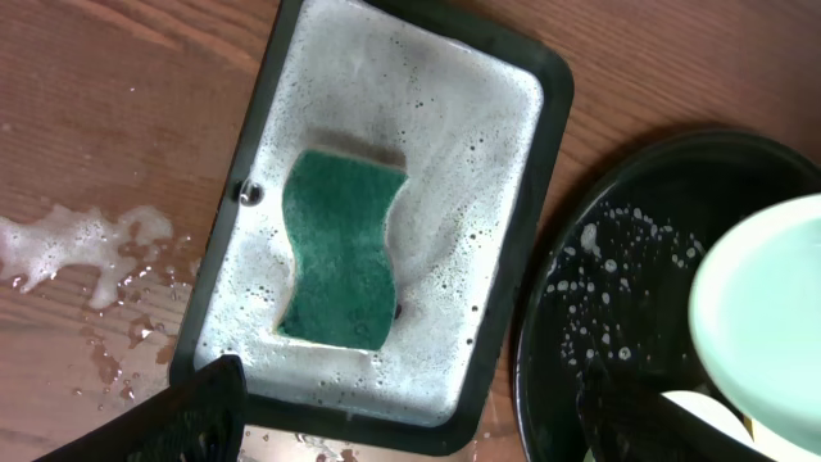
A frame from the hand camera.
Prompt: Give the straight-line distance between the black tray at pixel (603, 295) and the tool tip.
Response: 27.1 centimeters

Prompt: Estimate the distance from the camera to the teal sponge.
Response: 25.2 centimeters

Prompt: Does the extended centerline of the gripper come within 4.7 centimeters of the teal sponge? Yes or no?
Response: No

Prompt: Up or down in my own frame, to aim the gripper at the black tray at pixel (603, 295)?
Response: Down

